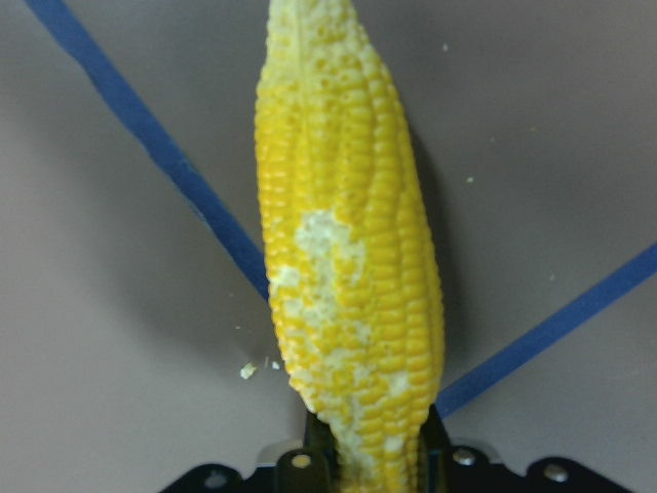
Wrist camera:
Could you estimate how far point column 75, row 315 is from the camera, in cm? 16.4 centimetres
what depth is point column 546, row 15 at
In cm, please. 15.3 centimetres
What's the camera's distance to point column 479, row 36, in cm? 15.3 centimetres
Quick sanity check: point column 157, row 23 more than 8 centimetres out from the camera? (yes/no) yes
